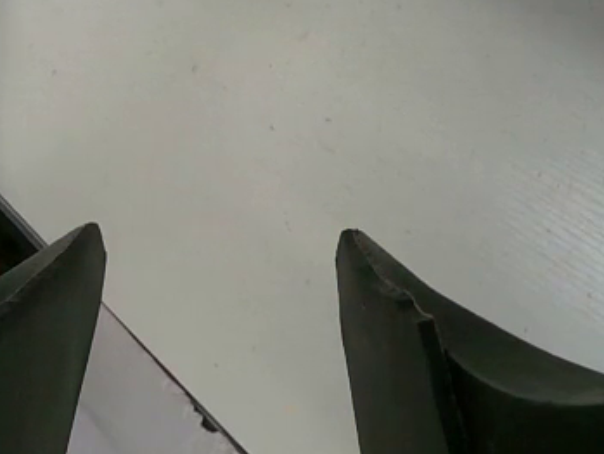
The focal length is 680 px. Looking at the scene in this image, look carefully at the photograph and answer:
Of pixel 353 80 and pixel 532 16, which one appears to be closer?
pixel 532 16

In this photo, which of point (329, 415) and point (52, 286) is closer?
point (52, 286)

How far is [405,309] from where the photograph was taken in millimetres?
101

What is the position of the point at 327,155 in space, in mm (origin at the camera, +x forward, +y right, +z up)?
(363, 13, 39)

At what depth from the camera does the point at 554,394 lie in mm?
67

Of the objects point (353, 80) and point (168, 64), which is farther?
point (168, 64)

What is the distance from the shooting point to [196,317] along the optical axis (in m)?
0.45

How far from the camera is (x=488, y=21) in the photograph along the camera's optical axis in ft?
0.98

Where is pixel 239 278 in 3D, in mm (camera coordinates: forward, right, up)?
(420, -39, -31)

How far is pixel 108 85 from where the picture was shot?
450mm

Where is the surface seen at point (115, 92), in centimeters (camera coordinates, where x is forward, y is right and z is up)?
(44.9, -12.8, 9.1)

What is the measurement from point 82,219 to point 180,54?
163mm

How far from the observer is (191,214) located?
432mm

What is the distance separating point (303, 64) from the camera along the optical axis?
0.36 metres

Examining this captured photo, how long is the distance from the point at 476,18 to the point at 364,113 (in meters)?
0.07

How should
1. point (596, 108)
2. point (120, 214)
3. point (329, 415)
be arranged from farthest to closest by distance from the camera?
1. point (120, 214)
2. point (329, 415)
3. point (596, 108)

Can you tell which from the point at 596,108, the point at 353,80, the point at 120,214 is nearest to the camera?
the point at 596,108

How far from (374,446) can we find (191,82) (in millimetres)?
326

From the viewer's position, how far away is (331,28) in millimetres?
344

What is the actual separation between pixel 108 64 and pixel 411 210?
0.24 meters

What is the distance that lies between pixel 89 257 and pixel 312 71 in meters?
0.24

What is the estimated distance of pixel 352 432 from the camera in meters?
0.40

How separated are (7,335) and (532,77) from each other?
10.23 inches
